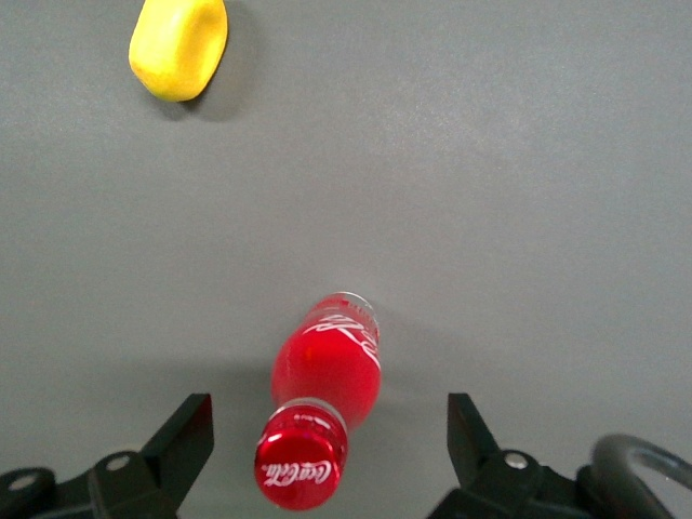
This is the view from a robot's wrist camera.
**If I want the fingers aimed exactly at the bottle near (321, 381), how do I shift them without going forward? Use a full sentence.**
The alignment correction needed for the bottle near (321, 381) in the gripper's frame is 0.0 inches left and 0.4 inches up.

